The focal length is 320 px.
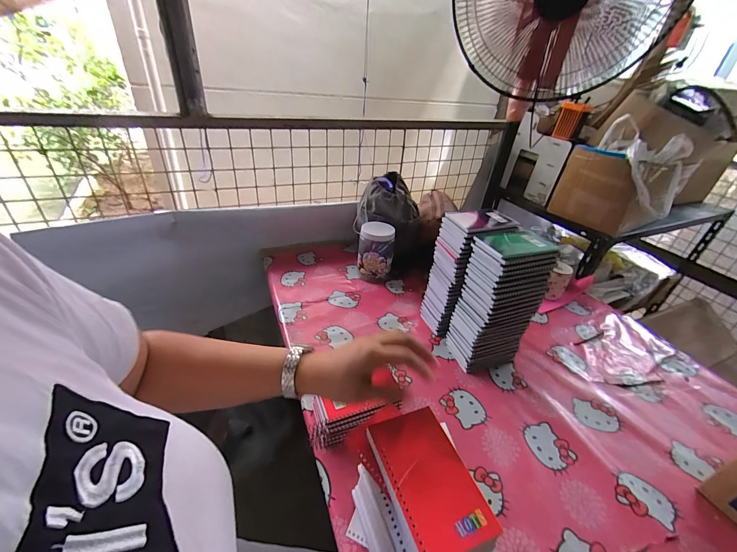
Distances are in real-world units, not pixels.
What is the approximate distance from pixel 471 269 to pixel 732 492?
0.499 meters

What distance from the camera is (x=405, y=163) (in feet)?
3.662

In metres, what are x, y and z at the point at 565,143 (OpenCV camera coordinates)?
(0.627, -0.420, 1.007)

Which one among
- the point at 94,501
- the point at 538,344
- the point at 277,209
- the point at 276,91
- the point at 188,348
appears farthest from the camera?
the point at 276,91

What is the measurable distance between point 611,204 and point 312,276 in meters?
0.856

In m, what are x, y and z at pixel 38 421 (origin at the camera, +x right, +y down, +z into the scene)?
(-0.172, 0.076, 0.165)

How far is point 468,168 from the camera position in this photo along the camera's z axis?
1.230 metres

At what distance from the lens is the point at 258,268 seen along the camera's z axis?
3.363 ft

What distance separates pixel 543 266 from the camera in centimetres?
57.8

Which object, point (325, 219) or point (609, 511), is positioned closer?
point (609, 511)

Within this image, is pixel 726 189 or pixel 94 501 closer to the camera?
pixel 94 501

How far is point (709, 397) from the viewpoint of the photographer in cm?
66.9

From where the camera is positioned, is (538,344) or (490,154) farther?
(490,154)

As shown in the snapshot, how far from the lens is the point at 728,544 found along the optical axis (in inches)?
17.85

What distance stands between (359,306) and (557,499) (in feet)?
1.773

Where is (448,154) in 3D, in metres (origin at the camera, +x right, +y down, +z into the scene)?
(0.295, -0.450, 1.170)

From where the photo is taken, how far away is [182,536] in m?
0.193

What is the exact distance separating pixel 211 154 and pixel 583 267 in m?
1.138

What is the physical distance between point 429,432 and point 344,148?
0.867m

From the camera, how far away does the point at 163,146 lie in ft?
2.598

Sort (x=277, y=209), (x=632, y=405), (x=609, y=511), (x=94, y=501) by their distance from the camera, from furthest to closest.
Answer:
(x=277, y=209)
(x=632, y=405)
(x=609, y=511)
(x=94, y=501)

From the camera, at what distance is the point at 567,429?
58.6 centimetres

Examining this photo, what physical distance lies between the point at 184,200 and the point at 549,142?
1.144 m
